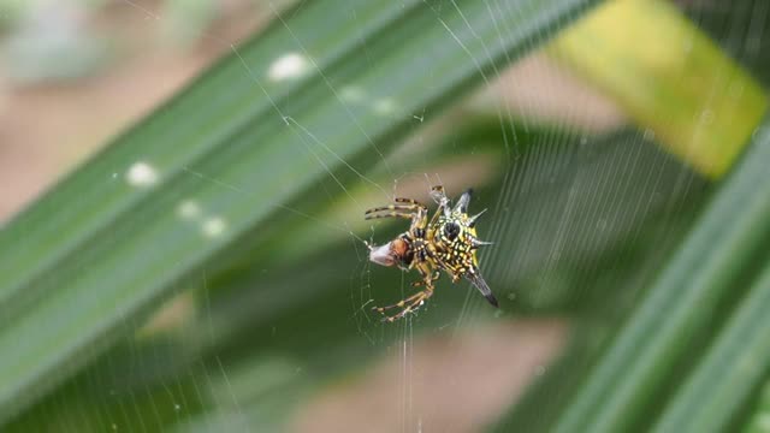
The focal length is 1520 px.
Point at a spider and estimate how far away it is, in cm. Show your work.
Location: (431, 247)
Opposite edges: (389, 320), (468, 189)
Apparent size = √((468 - 389)² + (320 - 189)²) = 153 px
Real size ≈ 1.3 cm
Depth = focal length · real size / apparent size = 1520 · 1.3 / 153 = 12.9 cm
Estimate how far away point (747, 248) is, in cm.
9.5
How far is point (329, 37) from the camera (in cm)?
9.7
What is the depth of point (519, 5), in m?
0.100
